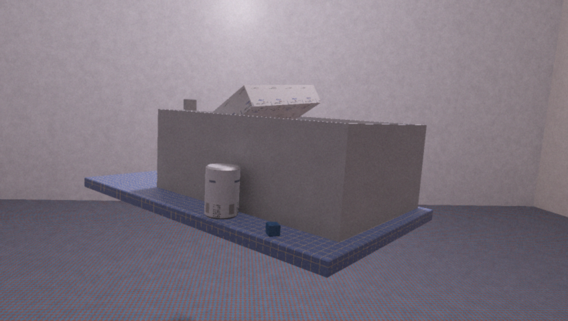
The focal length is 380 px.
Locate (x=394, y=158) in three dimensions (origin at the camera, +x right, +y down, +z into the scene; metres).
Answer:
(0.246, -0.004, 0.857)

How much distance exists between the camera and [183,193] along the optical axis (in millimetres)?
1007

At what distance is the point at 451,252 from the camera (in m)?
2.607

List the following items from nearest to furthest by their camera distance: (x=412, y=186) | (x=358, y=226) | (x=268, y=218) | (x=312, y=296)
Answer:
(x=358, y=226) < (x=268, y=218) < (x=412, y=186) < (x=312, y=296)

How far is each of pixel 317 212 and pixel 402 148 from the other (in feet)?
0.939

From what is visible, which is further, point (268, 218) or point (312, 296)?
point (312, 296)

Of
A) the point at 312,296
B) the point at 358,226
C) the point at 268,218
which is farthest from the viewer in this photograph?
the point at 312,296

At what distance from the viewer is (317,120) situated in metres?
1.196

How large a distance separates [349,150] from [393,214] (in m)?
0.281

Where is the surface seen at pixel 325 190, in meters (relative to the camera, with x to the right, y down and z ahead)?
(0.079, 0.056, 0.722)

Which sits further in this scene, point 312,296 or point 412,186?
point 312,296

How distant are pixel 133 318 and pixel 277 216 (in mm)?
1132

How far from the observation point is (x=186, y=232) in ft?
8.856

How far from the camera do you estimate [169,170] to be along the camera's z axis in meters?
1.042

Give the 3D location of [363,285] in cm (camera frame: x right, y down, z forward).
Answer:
(42.0, 66.0, 202.6)

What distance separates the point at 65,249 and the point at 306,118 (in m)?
1.840

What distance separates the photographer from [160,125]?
3.461ft

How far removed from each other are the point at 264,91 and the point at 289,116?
0.178m

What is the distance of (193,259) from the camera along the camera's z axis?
2.229 meters

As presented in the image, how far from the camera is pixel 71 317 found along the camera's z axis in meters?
1.568

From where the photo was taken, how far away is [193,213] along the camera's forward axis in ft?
2.764

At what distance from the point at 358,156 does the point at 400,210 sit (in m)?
0.279
